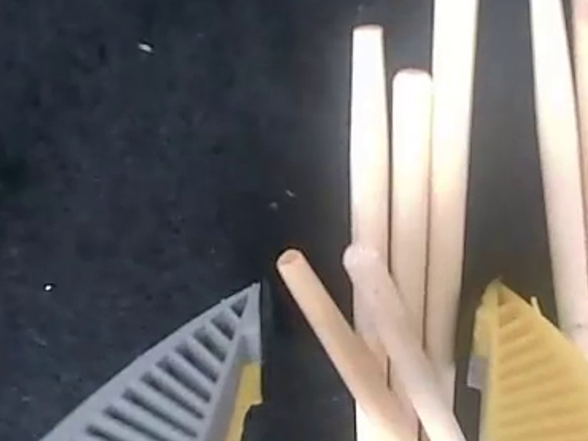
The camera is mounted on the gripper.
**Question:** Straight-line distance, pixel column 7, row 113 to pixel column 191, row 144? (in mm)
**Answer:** Around 27 mm

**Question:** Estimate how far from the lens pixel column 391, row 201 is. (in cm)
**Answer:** Around 11.8 cm

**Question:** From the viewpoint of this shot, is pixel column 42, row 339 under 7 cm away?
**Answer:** No

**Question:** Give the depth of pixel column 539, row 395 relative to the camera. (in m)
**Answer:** Around 0.099 m

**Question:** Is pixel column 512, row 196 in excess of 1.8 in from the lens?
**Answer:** Yes

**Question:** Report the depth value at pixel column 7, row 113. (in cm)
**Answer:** Around 11.1 cm

